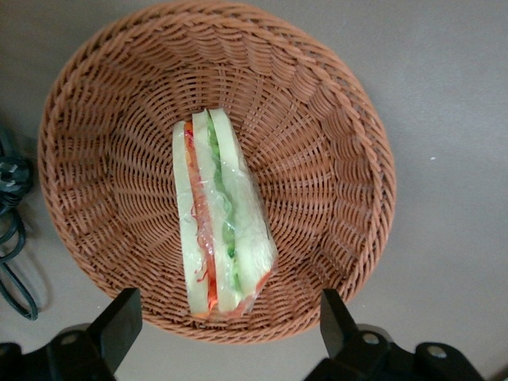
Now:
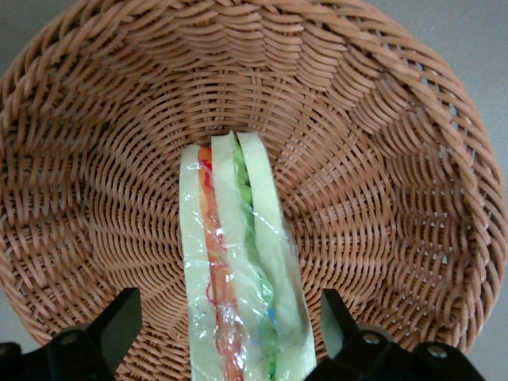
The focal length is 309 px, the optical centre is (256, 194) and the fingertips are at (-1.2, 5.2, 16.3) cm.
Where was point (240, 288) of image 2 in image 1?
[211, 206]
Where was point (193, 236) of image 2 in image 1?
[182, 179]
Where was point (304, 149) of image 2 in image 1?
[259, 118]
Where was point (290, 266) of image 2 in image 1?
[244, 192]
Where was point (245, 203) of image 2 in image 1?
[215, 155]
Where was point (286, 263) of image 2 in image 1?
[240, 190]
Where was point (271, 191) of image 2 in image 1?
[232, 147]
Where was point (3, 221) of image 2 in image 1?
[57, 185]
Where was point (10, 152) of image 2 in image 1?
[59, 135]
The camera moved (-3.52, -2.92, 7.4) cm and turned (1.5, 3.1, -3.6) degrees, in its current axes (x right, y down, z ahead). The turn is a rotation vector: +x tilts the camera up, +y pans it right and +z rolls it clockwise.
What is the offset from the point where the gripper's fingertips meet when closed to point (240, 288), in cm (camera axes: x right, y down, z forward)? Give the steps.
Match in image 1: (211, 206)
Lens distortion: small
Without the rotation = (211, 206) rotated by (-1.5, -3.1, 3.6) degrees = (193, 211)
Shift in y = 211 - 288 = -77 px
Pixels from centre = 211 - 194 = 17 px
Depth = (focal length · move down - pixels from centre · move ahead) / shift = (309 · (-2.92) - 17 · 7.4) / (-77) = (-902.28 - 125.8) / (-77) = -1028.08 / (-77) = 13.4 cm
Right of the camera = (x - centre x) · depth / focal length = (240 - 256) · 13.4 / 309 = -0.7 cm
Down from the camera = (y - centre y) · depth / focal length = (288 - 194) · 13.4 / 309 = 4.1 cm
From the fingertips = (right, down, depth) - fingertips = (-0.7, 4.1, 13.4) - (-1.2, 5.2, 16.3) = (0.5, -1.1, -2.9) cm
Between the fingers? maybe
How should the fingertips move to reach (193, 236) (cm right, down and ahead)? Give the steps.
Match in image 1: (182, 179)
Lens distortion: small
Without the rotation = (182, 179) rotated by (-1.5, -3.1, 3.6) degrees = (165, 182)
Shift in y = 182 - 236 = -54 px
Pixels from centre = 182 - 194 = -12 px
Depth = (focal length · move down - pixels from centre · move ahead) / shift = (309 · (-2.92) - (-12) · 7.4) / (-54) = (-902.28 - (-88.8)) / (-54) = -813.48 / (-54) = 15.1 cm
Right of the camera = (x - centre x) · depth / focal length = (193 - 256) · 15.1 / 309 = -3.1 cm
Down from the camera = (y - centre y) · depth / focal length = (236 - 194) · 15.1 / 309 = 2.1 cm
From the fingertips = (right, down, depth) - fingertips = (-3.1, 2.1, 15.1) - (-1.2, 5.2, 16.3) = (-1.9, -3.1, -1.2) cm
Between the fingers? no
